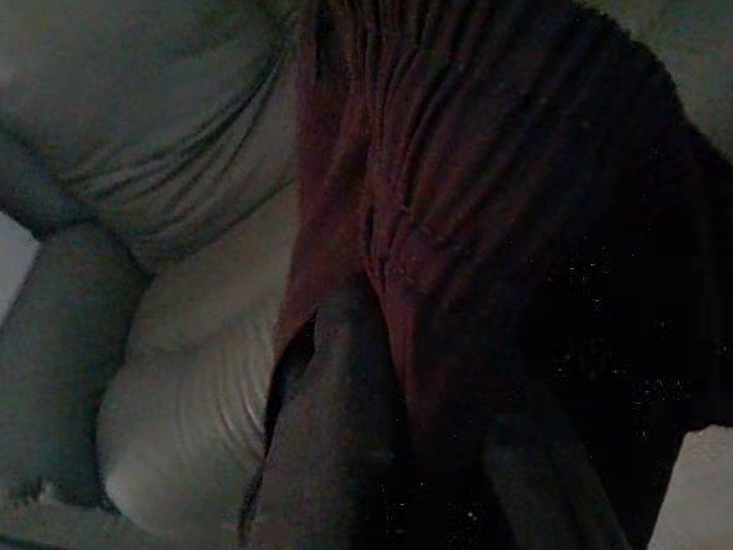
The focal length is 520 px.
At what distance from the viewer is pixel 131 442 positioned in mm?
686

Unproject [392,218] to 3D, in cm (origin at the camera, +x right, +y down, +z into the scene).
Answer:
(0.3, -0.7, 6.6)

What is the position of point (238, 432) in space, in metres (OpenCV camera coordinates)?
(-0.160, 0.199, 0.650)

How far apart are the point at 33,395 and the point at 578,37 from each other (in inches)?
33.20

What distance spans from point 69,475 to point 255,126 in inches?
24.53

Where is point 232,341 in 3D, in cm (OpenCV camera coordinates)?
(-18.5, 9.3, 71.7)

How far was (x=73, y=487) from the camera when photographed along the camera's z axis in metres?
0.666

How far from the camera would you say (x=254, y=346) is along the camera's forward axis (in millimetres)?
682

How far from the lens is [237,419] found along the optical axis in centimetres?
64.8

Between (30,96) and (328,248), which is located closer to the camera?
(328,248)

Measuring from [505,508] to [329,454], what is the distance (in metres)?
0.020

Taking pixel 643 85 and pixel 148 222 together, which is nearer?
pixel 643 85

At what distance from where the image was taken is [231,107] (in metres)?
0.924

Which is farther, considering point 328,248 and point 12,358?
point 12,358

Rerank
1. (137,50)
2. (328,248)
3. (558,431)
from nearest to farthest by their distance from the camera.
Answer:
(558,431)
(328,248)
(137,50)

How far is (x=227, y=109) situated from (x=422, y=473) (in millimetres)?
952

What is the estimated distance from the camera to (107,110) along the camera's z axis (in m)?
0.888

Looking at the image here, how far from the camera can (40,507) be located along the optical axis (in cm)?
66.0

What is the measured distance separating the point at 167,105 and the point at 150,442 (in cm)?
56.3

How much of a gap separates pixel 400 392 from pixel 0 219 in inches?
44.24

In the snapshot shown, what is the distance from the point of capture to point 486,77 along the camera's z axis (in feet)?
0.200

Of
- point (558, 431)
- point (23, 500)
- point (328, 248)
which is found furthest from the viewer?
point (23, 500)

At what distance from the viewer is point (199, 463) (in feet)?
2.178
